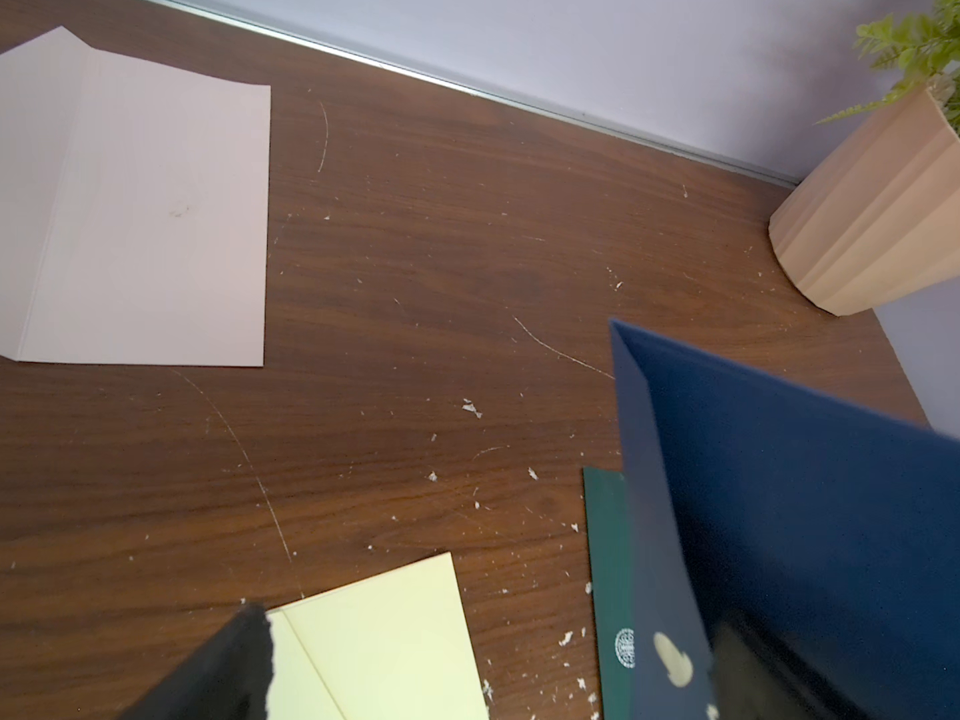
Prompt: State the lateral offset of the cream envelope at 101,156 with respect to the gripper tips.
Response: Around 9.4 inches to the left.

Prompt: How far past the fingertips, in the pointing direction, is the cream envelope at 101,156?
Response: Something like 9.5 inches.

